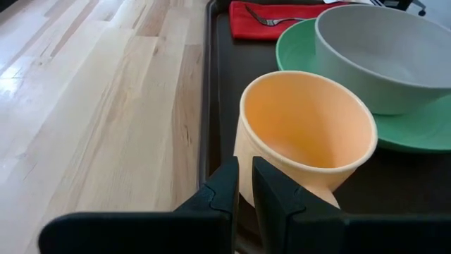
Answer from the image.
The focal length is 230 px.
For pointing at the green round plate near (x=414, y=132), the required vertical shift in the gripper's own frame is down.
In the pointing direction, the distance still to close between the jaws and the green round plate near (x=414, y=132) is 0.134 meters.
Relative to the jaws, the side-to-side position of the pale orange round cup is 0.058 meters to the right.
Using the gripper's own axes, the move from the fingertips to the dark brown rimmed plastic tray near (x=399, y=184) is 0.158 meters to the right, 0.070 meters down and 0.092 meters forward.
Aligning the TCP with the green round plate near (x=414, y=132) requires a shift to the right.
